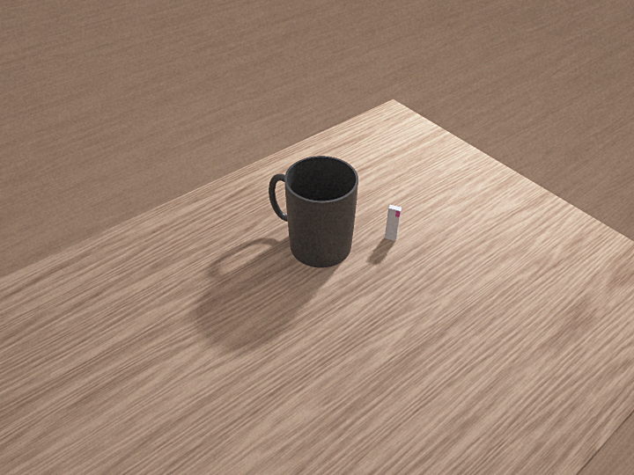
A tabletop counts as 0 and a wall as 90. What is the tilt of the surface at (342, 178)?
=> 89°
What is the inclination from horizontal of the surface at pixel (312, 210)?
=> 90°
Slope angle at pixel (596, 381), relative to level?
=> 0°
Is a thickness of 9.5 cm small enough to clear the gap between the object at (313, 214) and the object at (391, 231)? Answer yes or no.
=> no
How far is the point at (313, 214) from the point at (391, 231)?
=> 15.8 cm
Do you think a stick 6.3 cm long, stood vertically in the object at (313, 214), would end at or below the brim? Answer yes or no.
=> yes
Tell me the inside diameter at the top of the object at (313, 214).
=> 9.2 cm
